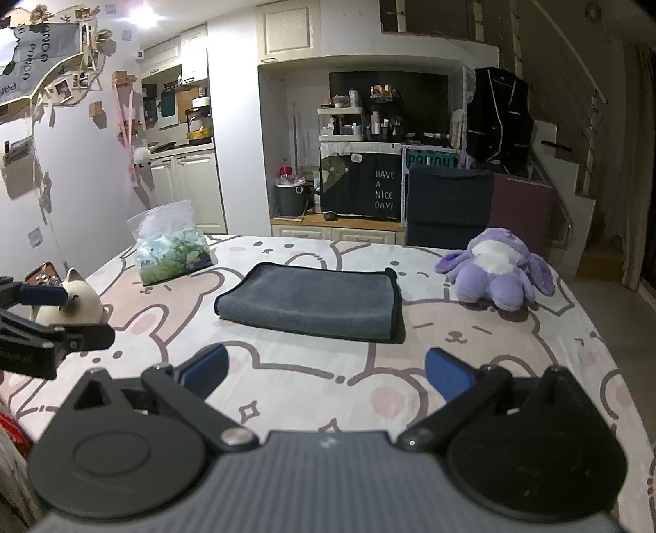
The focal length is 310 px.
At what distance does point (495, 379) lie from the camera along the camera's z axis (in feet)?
0.253

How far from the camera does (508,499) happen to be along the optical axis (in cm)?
3.4

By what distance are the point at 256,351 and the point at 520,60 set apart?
7.448 feet

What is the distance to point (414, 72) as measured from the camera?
1.917 meters

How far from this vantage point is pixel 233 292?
53.3 centimetres

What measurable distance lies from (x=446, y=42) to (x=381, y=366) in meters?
2.032

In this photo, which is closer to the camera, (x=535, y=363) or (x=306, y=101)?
(x=535, y=363)

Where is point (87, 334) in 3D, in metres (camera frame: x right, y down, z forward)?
(-0.152, 0.035, 0.147)

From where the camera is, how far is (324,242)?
75.5 centimetres

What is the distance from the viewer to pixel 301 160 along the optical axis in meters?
2.537

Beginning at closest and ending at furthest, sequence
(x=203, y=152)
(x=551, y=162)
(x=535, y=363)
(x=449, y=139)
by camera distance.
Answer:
(x=535, y=363) < (x=551, y=162) < (x=449, y=139) < (x=203, y=152)

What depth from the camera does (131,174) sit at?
1.051 meters

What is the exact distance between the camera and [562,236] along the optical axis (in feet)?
6.008

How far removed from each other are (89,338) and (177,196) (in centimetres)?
278.2

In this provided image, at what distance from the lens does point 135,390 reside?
3.00 inches

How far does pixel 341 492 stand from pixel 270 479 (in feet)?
0.041

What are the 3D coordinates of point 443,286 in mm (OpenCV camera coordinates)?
(226, 14, 563)

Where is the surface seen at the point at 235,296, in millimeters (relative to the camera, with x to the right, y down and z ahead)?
(-161, 31, 519)

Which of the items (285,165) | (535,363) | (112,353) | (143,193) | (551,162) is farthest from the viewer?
(285,165)

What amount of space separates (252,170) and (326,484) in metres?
2.407

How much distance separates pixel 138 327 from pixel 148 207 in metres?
0.967

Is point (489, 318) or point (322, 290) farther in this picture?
point (322, 290)

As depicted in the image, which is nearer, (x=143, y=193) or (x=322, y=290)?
(x=322, y=290)
